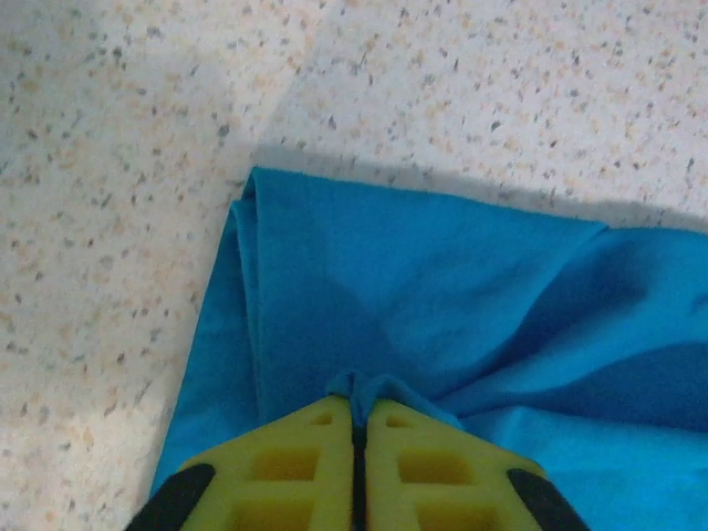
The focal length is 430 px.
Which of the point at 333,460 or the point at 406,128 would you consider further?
the point at 406,128

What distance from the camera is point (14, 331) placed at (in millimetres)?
112

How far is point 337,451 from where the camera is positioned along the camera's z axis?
0.068 m

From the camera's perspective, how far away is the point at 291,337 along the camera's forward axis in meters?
0.118

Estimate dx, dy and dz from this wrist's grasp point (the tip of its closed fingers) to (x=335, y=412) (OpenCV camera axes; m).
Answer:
(-0.005, -0.006, -0.011)

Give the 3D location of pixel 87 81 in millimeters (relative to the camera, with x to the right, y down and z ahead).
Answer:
(-76, -53, 122)

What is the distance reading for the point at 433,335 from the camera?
0.426 ft

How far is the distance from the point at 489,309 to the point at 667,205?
92 millimetres

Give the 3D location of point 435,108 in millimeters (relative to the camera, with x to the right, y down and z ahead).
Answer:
(28, -53, 146)

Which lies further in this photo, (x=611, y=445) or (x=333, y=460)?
(x=611, y=445)

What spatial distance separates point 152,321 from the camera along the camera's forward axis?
12.0 centimetres

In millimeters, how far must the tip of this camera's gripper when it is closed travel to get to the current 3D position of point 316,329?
34

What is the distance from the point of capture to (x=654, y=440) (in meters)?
0.139

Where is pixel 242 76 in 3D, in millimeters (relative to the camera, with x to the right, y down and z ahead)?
(-34, -58, 132)

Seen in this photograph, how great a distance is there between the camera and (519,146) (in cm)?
15.2

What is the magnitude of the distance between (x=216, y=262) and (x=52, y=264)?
4.3 cm

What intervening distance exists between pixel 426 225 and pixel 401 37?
0.221ft

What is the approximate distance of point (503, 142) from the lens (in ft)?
0.494

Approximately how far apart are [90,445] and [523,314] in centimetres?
13.1

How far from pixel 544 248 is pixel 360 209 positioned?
0.207 ft

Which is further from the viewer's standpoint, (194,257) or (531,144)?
(531,144)

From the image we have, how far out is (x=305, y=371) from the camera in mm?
118

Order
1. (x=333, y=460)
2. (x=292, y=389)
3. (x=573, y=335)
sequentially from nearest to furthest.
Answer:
(x=333, y=460) < (x=292, y=389) < (x=573, y=335)

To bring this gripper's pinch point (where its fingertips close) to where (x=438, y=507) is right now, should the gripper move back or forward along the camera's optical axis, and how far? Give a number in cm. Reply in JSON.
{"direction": "back", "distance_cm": 3.5}

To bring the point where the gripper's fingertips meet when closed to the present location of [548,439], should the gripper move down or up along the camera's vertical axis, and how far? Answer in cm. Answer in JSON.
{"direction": "down", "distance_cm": 2.0}

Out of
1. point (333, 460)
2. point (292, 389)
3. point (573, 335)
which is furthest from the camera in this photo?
point (573, 335)
